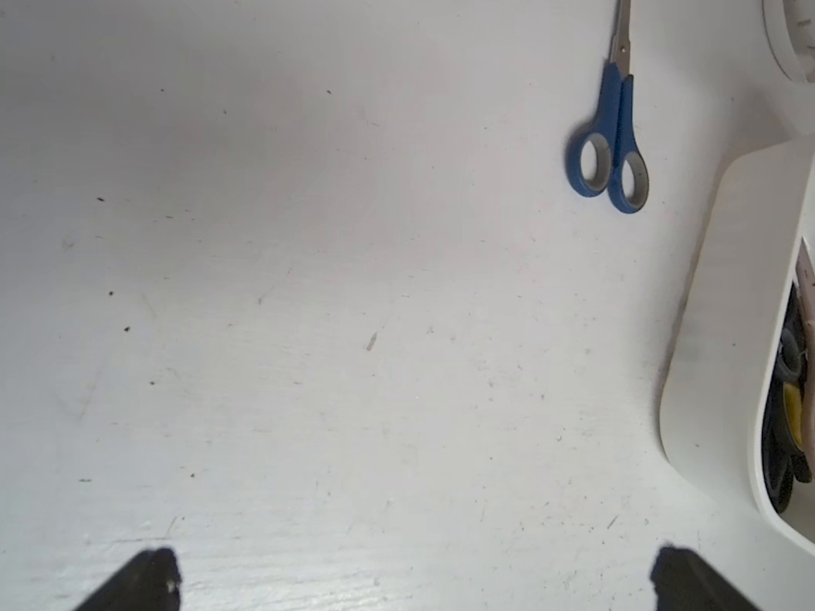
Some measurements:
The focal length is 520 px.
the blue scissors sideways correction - 0.110 meters right
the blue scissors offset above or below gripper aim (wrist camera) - 0.021 meters up
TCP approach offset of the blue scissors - 0.238 meters
